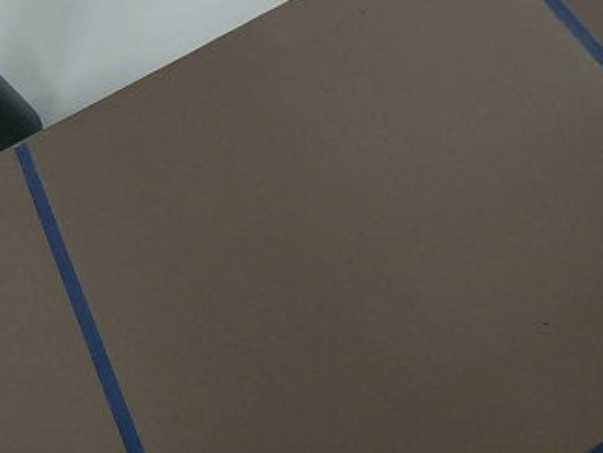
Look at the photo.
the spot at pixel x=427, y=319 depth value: 55.3 cm
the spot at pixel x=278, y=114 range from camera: 63.7 cm
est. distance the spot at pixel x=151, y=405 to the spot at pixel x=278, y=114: 21.9 cm
